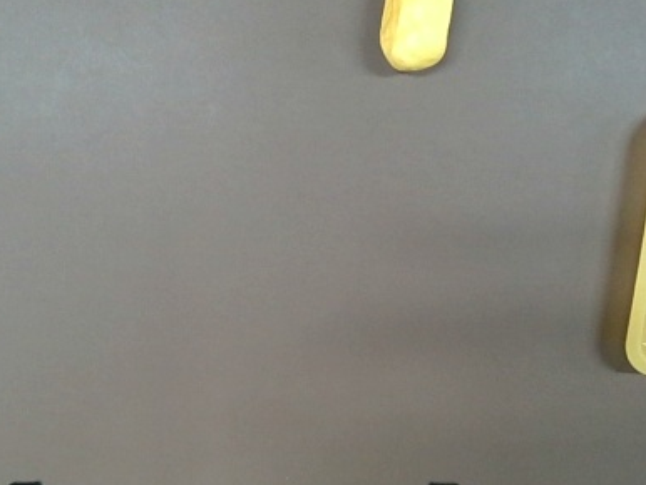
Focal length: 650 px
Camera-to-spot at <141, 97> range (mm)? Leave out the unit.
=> 623
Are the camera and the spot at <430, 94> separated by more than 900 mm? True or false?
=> false
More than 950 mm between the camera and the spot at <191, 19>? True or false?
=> false
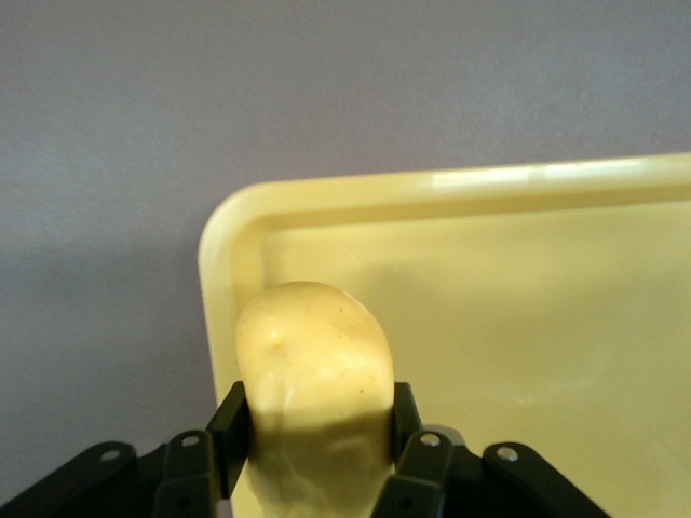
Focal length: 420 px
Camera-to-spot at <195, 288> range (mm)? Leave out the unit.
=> 234
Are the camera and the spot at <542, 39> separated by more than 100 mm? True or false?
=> true
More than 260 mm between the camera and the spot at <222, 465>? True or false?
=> false
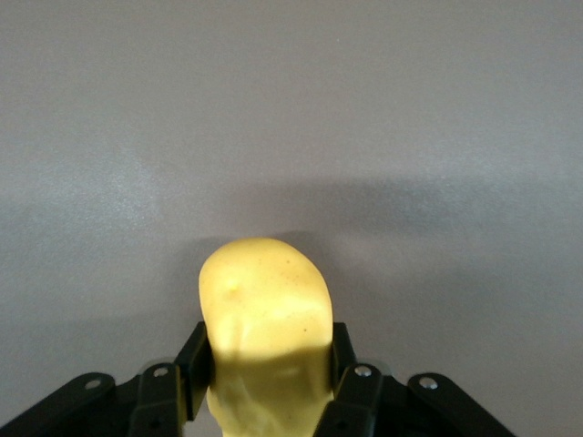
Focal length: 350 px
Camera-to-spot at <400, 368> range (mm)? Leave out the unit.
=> 199
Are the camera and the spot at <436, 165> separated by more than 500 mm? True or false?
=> false
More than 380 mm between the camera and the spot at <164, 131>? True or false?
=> false
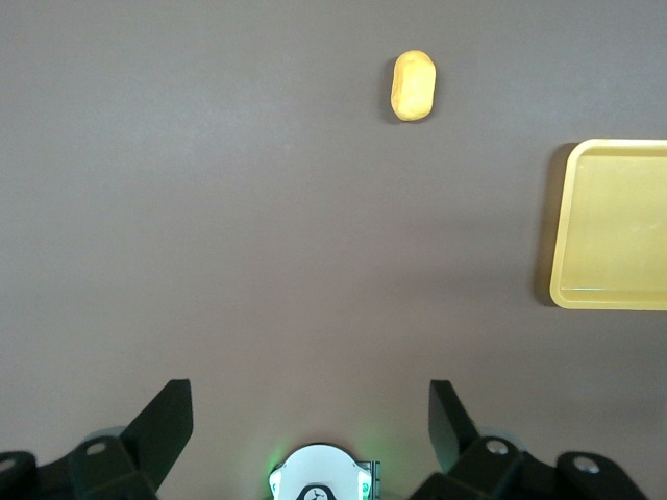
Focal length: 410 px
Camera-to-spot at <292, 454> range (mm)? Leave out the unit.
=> 737
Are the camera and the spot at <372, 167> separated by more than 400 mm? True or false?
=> true
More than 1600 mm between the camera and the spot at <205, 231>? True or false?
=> false
